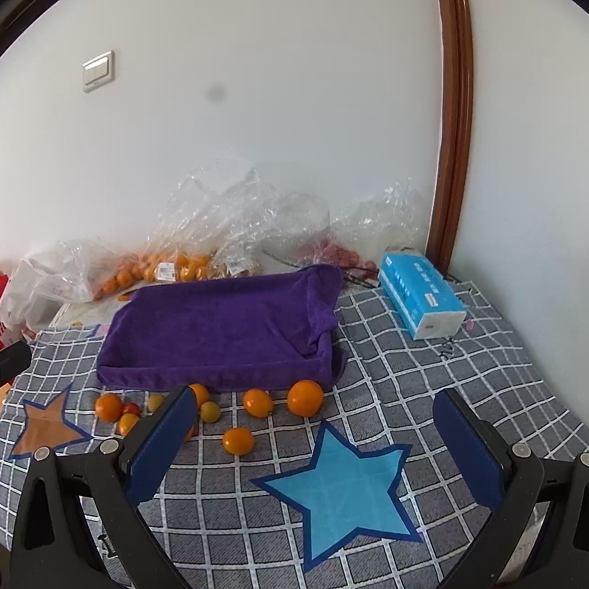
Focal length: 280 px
If each had a box made to fit it snugly and you swapped their boxes, which would not fit in its new box, the blue tissue pack or the orange at pixel (305, 395)? Answer: the blue tissue pack
If the orange at pixel (305, 395) were slid straight toward the blue tissue pack, would it move left or right across the image? Answer: right
If the robot collected items in top-down order as shown in the photo, which of the orange at pixel (305, 395) or the blue tissue pack would be collected earlier? Answer: the blue tissue pack
On the horizontal interval spanning the centers of the orange at pixel (305, 395) and the blue tissue pack, which end, right or left, is the orange at pixel (305, 395) at? Answer: left
Suppose the wrist-camera picture is spun 180 degrees. Of the orange at pixel (305, 395) or the blue tissue pack, which ends up closer to the image's top? Answer: the orange
